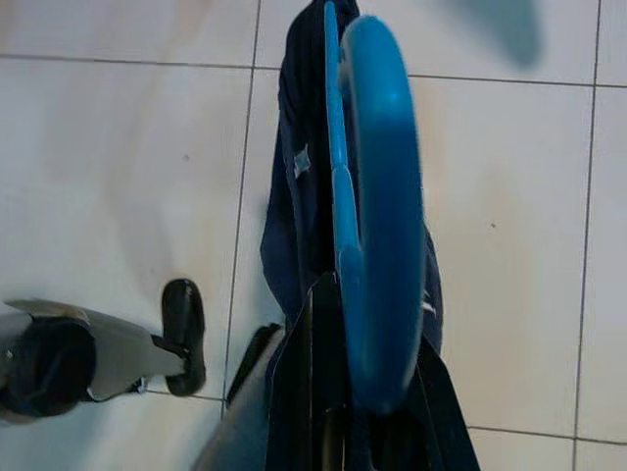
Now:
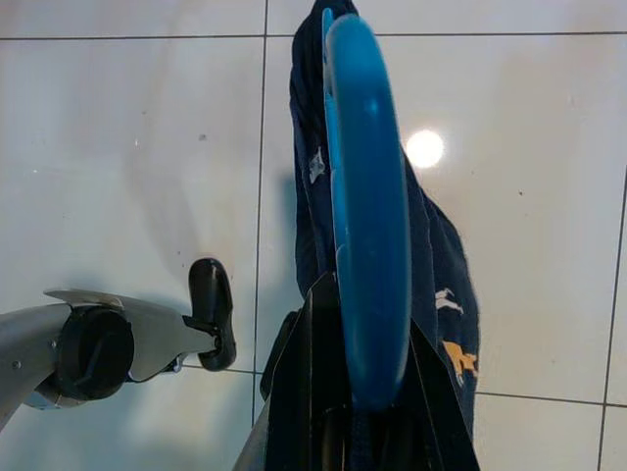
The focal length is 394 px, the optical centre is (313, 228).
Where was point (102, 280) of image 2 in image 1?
[71, 298]
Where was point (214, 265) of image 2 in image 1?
[188, 286]
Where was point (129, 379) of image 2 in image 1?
[89, 397]
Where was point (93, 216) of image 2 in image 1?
[68, 232]
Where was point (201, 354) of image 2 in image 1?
[168, 378]
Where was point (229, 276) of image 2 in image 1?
[203, 298]
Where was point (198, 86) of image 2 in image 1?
[184, 111]
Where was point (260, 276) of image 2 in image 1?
[234, 298]
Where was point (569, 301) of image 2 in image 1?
[537, 332]
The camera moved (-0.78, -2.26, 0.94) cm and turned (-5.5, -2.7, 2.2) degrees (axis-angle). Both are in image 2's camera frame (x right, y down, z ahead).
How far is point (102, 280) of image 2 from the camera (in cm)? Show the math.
In image 1: (71, 298)
Lens distortion: small
Without the rotation = (71, 298) rotated by (5.5, 2.7, -2.2) degrees = (101, 267)
Parallax in y = 267 - 280 = -13 px
Pixels from centre = 267 - 228 = 39 px
Depth = (focal length * move down - pixels from centre * move ahead) / parallax = (394 * (-2.26) - 39 * 0.94) / (-13) = (-890.44 - 36.66) / (-13) = -927.1 / (-13) = 71.3 cm
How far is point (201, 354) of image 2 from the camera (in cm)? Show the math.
In image 1: (168, 378)
Lens distortion: small
Without the rotation = (168, 378) rotated by (5.5, 2.7, -2.2) degrees = (198, 339)
Parallax in y = 339 - 354 = -15 px
Pixels from centre = 339 - 228 = 111 px
Depth = (focal length * move down - pixels from centre * move ahead) / parallax = (394 * (-2.26) - 111 * 0.94) / (-15) = (-890.44 - 104.34) / (-15) = -994.78 / (-15) = 66.3 cm
